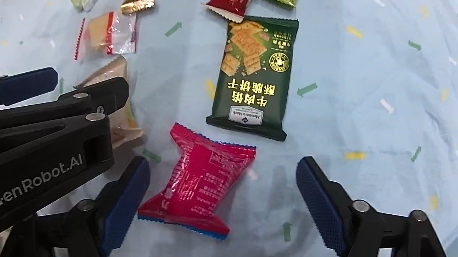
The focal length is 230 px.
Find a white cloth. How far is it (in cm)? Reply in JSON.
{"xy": [383, 43], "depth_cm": 15.3}
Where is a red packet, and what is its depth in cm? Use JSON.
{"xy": [231, 1], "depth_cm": 15.6}
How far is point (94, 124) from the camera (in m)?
0.073
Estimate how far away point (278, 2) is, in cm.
16.9
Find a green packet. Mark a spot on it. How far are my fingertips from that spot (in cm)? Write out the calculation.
Where the fingertips would meet: at (225, 158), depth ≈ 12.9 cm
Green packet: at (253, 80), depth ≈ 14.8 cm
Ahead = object depth - fingertip depth = 14.8 - 12.9 = 1.9 cm
Right of the fingertips ≈ 1.9 cm
Down from the fingertips ≈ -4.6 cm
Total distance = √(ahead² + right² + down²) = √(1.9² + 1.9² + (-4.6)²) = 5.3 cm
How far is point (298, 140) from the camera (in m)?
0.146
